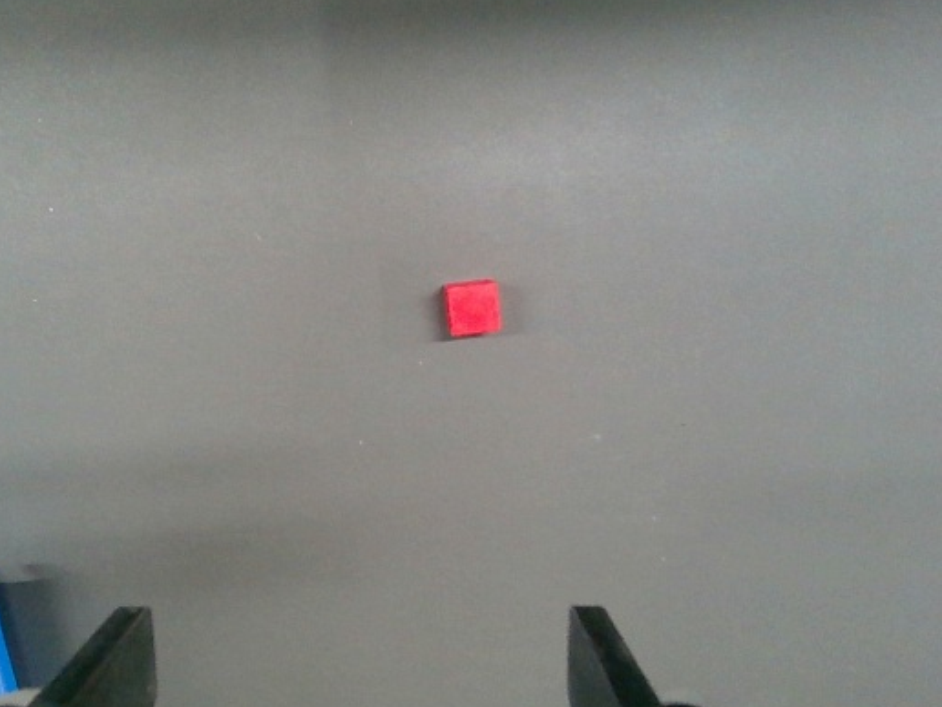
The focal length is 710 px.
Q1. How far is the red cube from where the picture was taken? A rough figure will do.
A1. Approx. 0.52 m.

Q2. How wide do my fingers need to spread to hold the red cube? A rough figure will do.
A2. Approx. 0.04 m.

